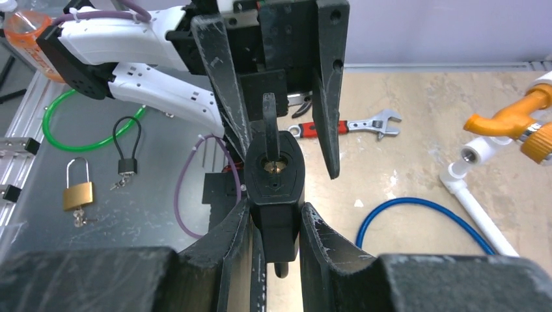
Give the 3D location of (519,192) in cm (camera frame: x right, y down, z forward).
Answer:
(48.0, 6.5, 56.3)

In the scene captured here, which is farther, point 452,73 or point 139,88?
point 452,73

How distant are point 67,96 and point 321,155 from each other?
2.026ft

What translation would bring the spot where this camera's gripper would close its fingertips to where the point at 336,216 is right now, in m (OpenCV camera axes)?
(0.109, 0.084, 0.401)

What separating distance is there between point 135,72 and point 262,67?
0.310 m

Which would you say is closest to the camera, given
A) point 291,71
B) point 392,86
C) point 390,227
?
point 291,71

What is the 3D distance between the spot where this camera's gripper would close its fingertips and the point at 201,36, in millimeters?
122

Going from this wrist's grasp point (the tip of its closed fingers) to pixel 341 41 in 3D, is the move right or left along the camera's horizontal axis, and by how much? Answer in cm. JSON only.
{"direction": "right", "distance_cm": 4.3}

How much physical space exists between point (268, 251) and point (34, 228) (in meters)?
0.625

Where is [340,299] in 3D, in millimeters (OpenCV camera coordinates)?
(11, 26, 51)

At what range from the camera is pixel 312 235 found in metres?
0.094

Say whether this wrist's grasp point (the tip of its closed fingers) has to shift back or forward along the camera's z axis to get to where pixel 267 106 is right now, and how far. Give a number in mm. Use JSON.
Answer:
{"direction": "back", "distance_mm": 29}

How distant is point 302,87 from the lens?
0.800ft

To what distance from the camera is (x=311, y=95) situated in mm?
255

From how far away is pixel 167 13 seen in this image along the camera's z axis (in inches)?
13.05

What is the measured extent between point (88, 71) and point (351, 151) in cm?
48.9

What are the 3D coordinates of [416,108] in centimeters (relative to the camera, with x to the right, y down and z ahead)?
(31.4, -11.9, 65.4)

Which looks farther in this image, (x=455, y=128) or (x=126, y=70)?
(x=455, y=128)

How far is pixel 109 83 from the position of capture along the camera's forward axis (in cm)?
43.1

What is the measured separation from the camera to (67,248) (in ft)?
1.714

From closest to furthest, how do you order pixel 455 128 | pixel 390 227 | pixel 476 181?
1. pixel 390 227
2. pixel 476 181
3. pixel 455 128

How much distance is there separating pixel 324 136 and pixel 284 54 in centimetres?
6.9

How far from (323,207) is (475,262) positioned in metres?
0.534

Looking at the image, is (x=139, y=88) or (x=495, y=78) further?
(x=495, y=78)

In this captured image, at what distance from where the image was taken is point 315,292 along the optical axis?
78 mm

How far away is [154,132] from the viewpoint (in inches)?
24.69

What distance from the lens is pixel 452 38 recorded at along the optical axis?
69.6 cm
